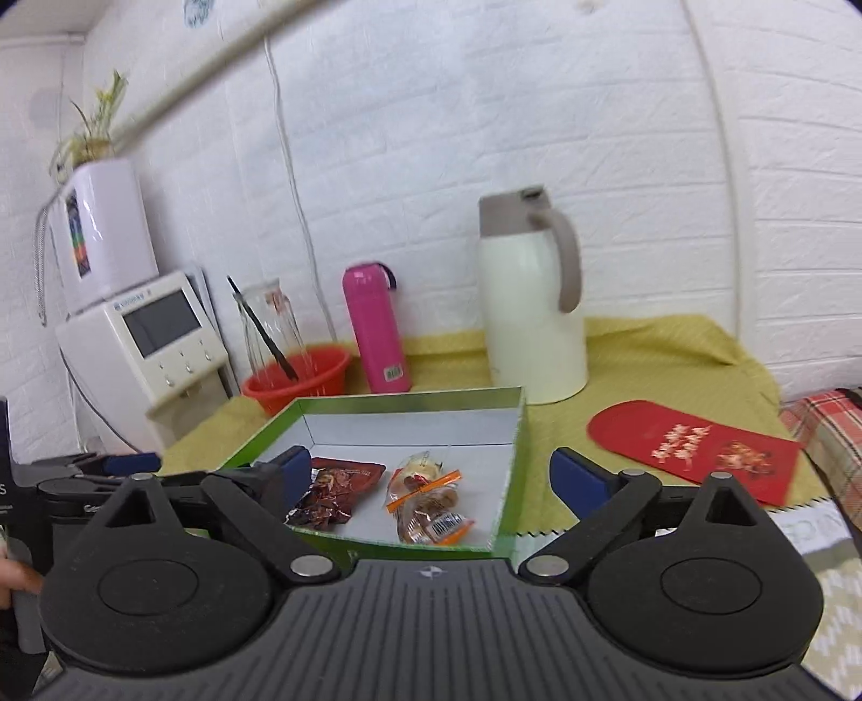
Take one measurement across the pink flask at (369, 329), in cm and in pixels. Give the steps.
Physical span ≈ 6.3 cm
Endpoints: (354, 332), (396, 325)
Span in the image = √((396 - 354)² + (332 - 325)²) = 43 px
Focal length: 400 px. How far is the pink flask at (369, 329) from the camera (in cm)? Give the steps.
Distance = focal length · physical span / span in the image = 400 · 6.3 / 43 = 58.6 cm
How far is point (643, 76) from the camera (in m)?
0.396
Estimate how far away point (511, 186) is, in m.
0.522
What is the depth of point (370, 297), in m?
0.561
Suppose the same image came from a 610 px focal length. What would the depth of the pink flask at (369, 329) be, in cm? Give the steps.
Distance = focal length · physical span / span in the image = 610 · 6.3 / 43 = 89.4 cm
